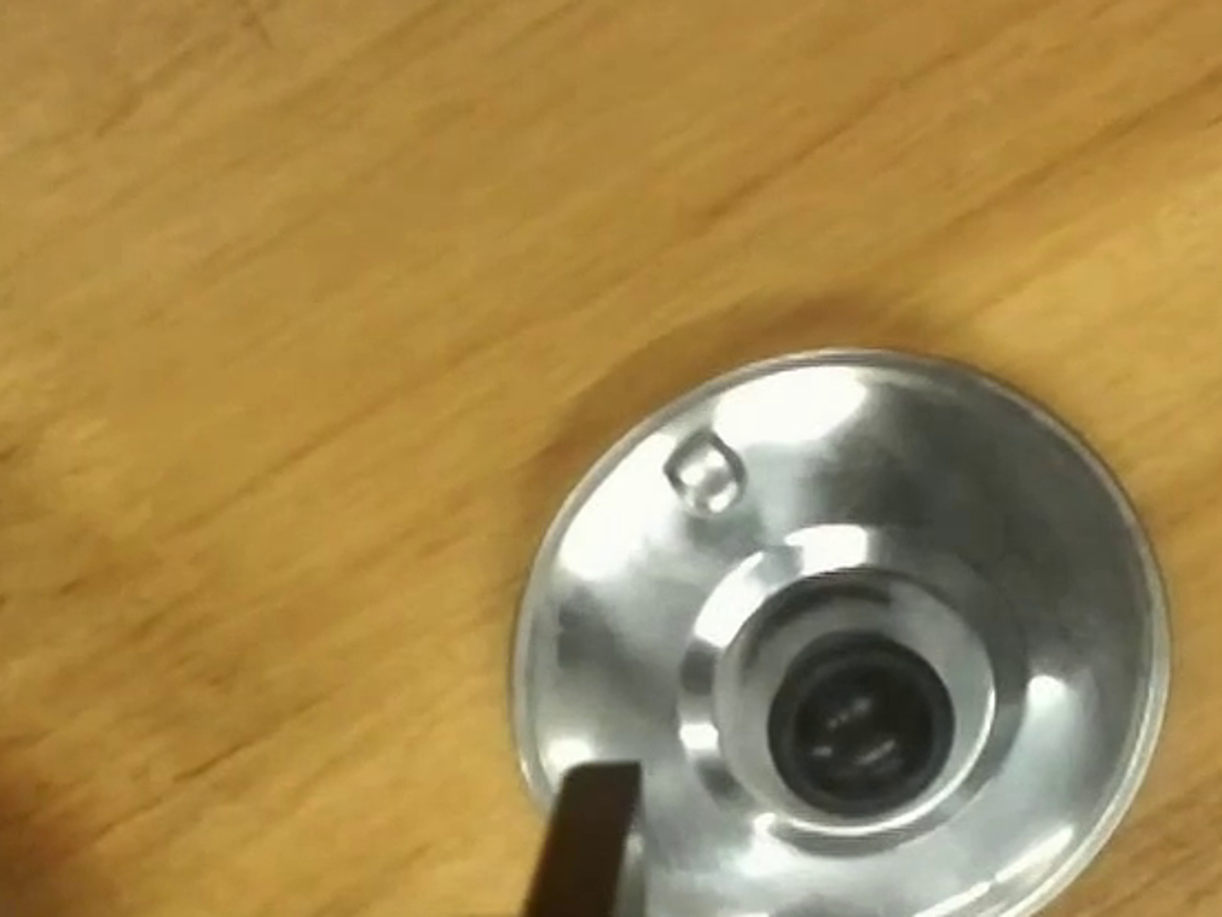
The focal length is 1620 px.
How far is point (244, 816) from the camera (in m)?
0.242
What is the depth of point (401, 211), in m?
0.220
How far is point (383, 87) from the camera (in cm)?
21.5
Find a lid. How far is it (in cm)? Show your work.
Position in the image: (847, 604)
Opposite edges: (636, 430), (1058, 891)
Apparent size = √((1058 - 636)² + (891 - 430)²) = 625 px
True size ≈ 9.6 cm
Depth = focal length · true size / apparent size = 1620 · 9.6 / 625 = 24.9 cm
